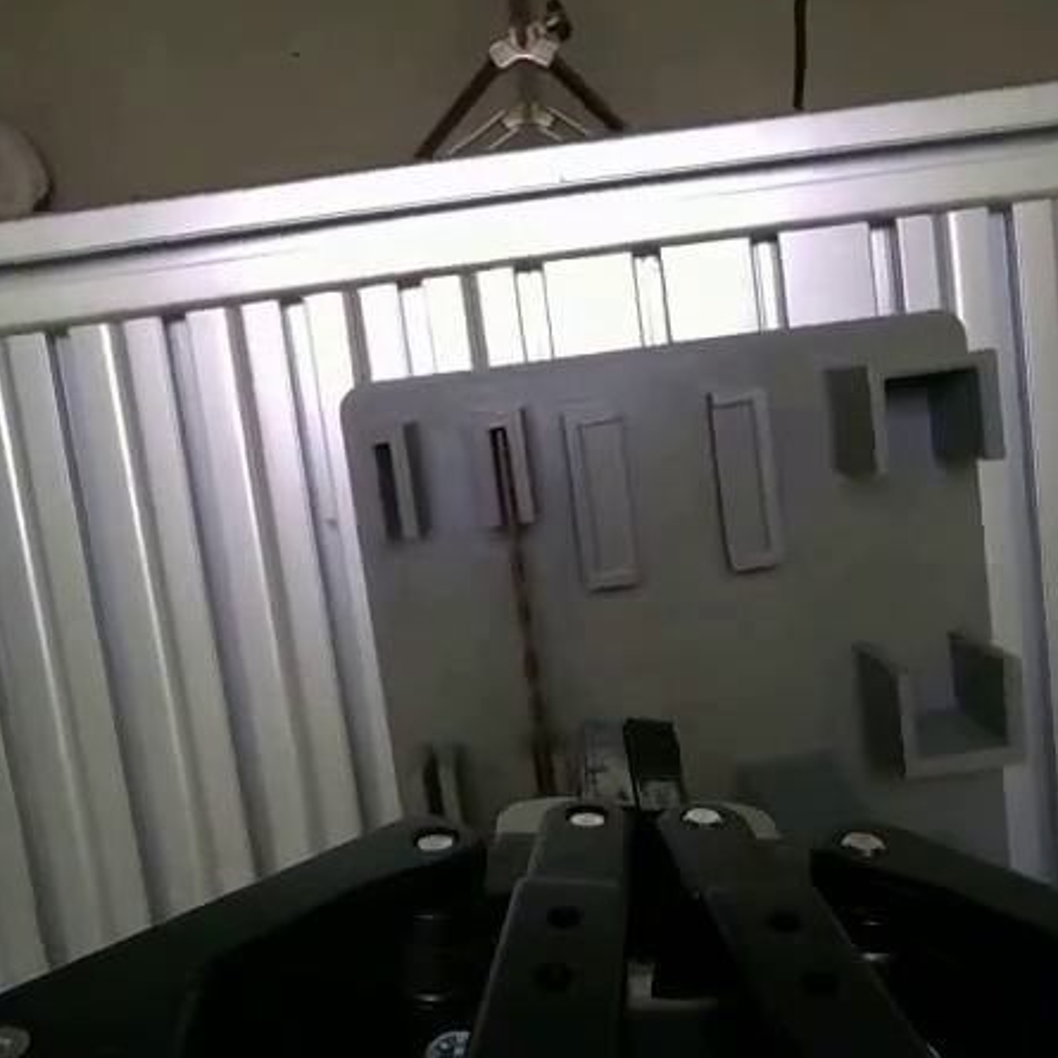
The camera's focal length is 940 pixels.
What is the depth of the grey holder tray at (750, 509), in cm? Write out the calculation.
Actual span ~ 20.5 cm
Edge pixels: (375, 633), (984, 582)
Span in pixels = sqrt((984 - 375)**2 + (633 - 582)**2) = 611 px
Distance from the camera = focal length * actual span / span in pixels = 940 * 20.5 / 611 = 31.5 cm
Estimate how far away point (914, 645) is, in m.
0.316
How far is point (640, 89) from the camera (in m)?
1.050
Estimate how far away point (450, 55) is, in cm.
105.0
